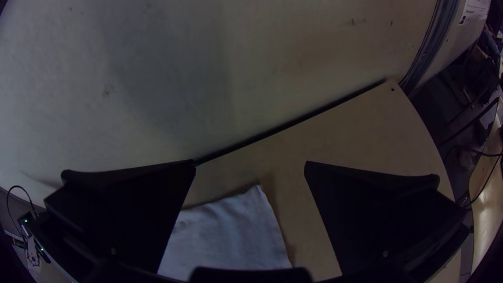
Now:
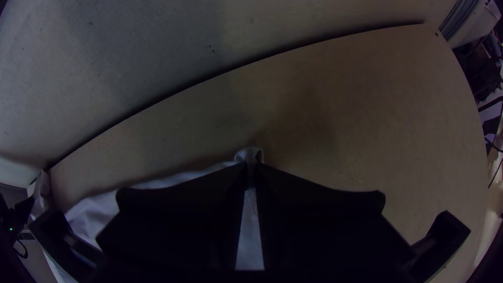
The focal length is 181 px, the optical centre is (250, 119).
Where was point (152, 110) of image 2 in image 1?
[203, 166]
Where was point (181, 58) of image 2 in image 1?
[219, 140]
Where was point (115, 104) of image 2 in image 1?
[176, 161]
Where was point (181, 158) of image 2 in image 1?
[222, 191]
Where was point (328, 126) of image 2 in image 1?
[295, 173]
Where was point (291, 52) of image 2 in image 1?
[277, 133]
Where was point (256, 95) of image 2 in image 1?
[259, 159]
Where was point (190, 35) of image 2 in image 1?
[225, 131]
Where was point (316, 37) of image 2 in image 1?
[293, 120]
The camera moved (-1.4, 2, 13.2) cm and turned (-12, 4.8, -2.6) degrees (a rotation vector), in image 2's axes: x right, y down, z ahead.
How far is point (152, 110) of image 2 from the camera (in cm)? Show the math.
In image 1: (203, 166)
Lens distortion: too large to triangulate
Estimated depth ≈ 13.9 cm
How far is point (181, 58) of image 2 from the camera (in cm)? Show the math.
In image 1: (219, 140)
Lens distortion: too large to triangulate
Estimated depth ≈ 12.6 cm
